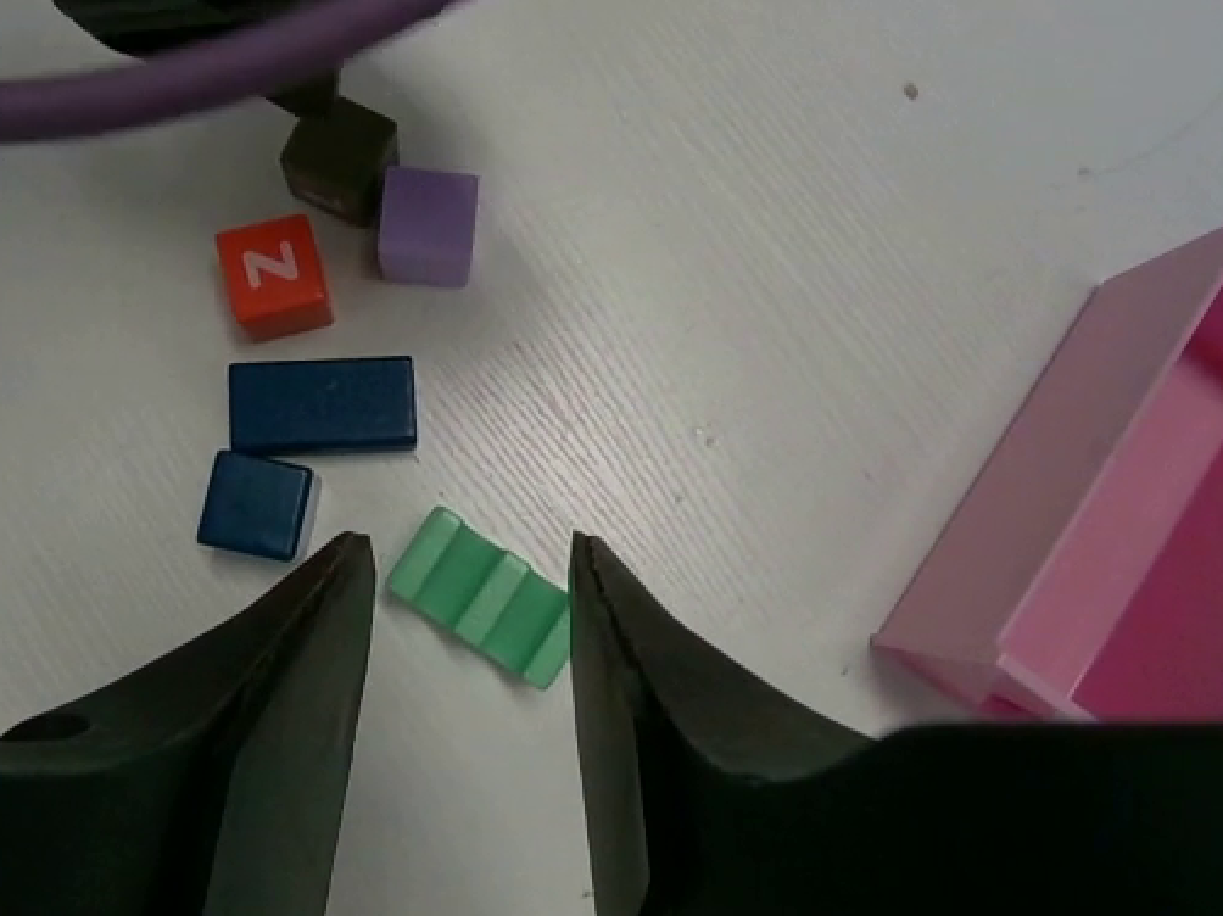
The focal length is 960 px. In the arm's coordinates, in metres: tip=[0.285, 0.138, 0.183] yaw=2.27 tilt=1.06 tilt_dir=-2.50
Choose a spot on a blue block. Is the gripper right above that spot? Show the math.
Blue block: at (349, 403)
Going straight down, the gripper lands at: (442, 584)
Error right in the image ≈ -0.031 m
Error up in the image ≈ 0.058 m
Image right, in the arm's axes = (cos(yaw), sin(yaw)) = (cos(2.27), sin(2.27)) = (-0.644, 0.765)
Image up, in the arm's axes = (-sin(yaw), cos(yaw)) = (-0.765, -0.644)
Move = error right * image right + error up * image up = -0.031 * (-0.644, 0.765) + 0.058 * (-0.765, -0.644) = (-0.024, -0.061) m
Goal = tip + move = (0.285, 0.138) + (-0.024, -0.061) = (0.261, 0.077) m
Length of the move = sqrt((-0.024)^2 + (-0.061)^2) = 0.066 m
Lined up (within 0.02 m)? 0.066 >= 0.02, so no
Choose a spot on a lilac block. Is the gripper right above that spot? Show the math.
Lilac block: at (429, 205)
Going straight down, the gripper lands at: (442, 584)
Error right in the image ≈ -0.007 m
Error up in the image ≈ 0.119 m
Image right, in the arm's axes = (cos(yaw), sin(yaw)) = (cos(2.27), sin(2.27)) = (-0.644, 0.765)
Image up, in the arm's axes = (-sin(yaw), cos(yaw)) = (-0.765, -0.644)
Move = error right * image right + error up * image up = -0.007 * (-0.644, 0.765) + 0.119 * (-0.765, -0.644) = (-0.087, -0.082) m
Goal = tip + move = (0.285, 0.138) + (-0.087, -0.082) = (0.198, 0.056) m
Length of the move = sqrt((-0.087)^2 + (-0.082)^2) = 0.120 m
Lined up (within 0.02 m)? 0.120 >= 0.02, so no
